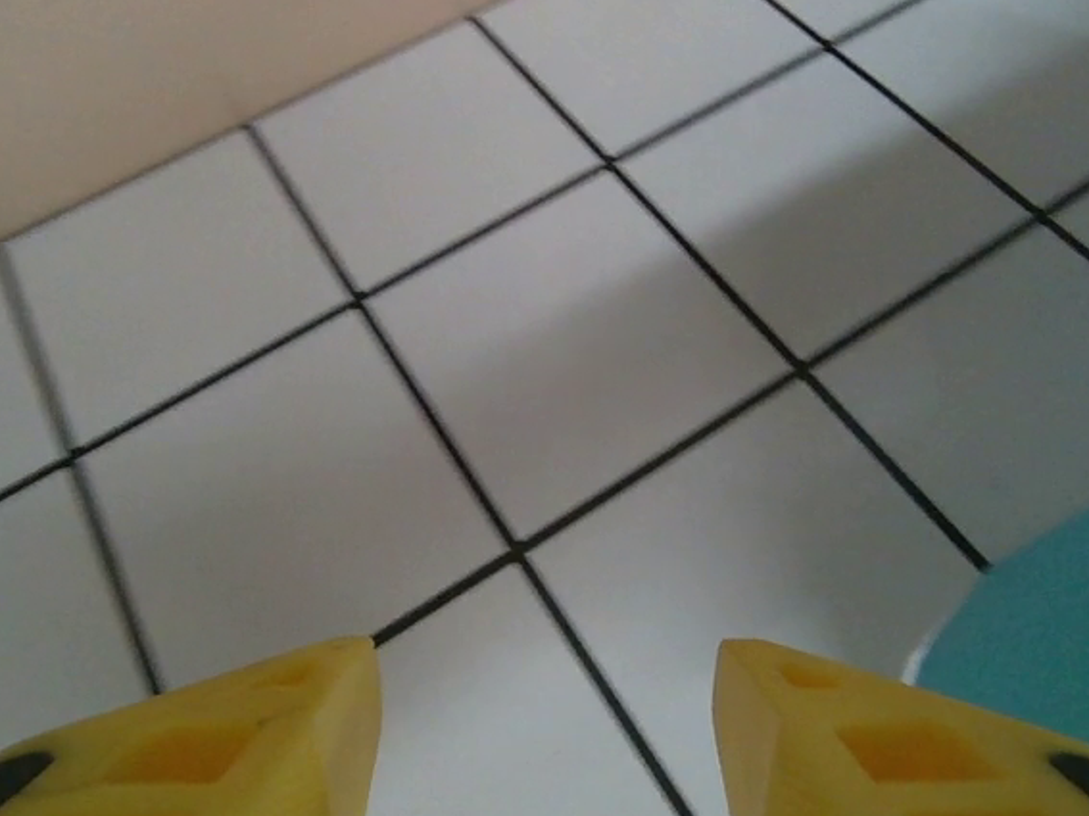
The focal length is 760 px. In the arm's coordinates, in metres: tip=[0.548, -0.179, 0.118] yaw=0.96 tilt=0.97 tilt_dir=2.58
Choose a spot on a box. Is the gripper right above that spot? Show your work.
Box: pixel (1066, 626)
Where the gripper would land: (572, 747)
Gap right in the image ≈ 0.125 m
Gap up in the image ≈ 0.026 m
Image right, in the arm's axes = (cos(yaw), sin(yaw)) = (cos(0.96), sin(0.96)) = (0.574, 0.819)
Image up, in the arm's axes = (-sin(yaw), cos(yaw)) = (-0.819, 0.574)
Move = gap right · image right + gap up · image up = 0.125 · (0.574, 0.819) + 0.026 · (-0.819, 0.574) = (0.050, 0.117) m
Target = tip + move = (0.548, -0.179) + (0.050, 0.117) = (0.598, -0.062) m
Distance to move = √(0.050² + 0.117²) = 0.127 m
Lined up (within 0.02 m)? 0.127 ≥ 0.02, so no
